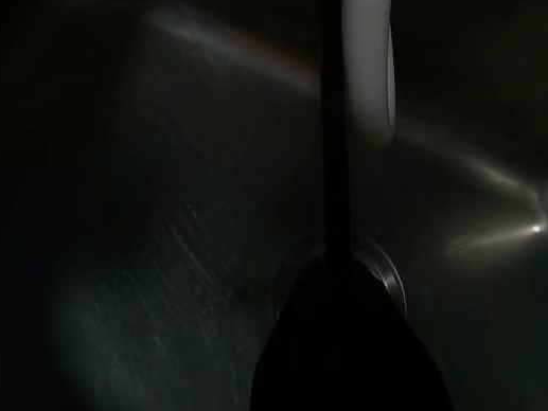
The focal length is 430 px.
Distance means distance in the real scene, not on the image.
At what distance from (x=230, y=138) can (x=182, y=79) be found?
0.045 m

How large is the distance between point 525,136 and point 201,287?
25.7 centimetres

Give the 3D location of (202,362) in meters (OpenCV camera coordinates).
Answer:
(-0.040, 0.088, 0.243)

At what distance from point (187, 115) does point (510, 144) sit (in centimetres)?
23.8

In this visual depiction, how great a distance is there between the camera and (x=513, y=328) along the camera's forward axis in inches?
12.38

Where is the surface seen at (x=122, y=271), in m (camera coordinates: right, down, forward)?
(-0.083, 0.036, 0.239)

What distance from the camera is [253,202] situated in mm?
265

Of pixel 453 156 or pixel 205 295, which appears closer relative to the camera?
pixel 205 295

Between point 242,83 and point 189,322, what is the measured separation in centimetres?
15.0

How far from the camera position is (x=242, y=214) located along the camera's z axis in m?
0.262

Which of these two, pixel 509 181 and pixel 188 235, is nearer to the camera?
pixel 188 235

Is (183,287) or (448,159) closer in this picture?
(183,287)

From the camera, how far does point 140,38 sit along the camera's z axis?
0.264 meters

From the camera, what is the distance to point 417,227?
0.314 metres

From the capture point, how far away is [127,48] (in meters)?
0.262

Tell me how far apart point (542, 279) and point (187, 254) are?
273 millimetres

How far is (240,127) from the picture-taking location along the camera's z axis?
0.273 meters

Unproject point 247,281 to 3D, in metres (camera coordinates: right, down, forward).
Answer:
(-0.016, 0.044, 0.252)

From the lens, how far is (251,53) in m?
0.279

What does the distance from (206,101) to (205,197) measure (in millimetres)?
61

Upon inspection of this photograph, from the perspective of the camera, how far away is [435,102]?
1.012 ft
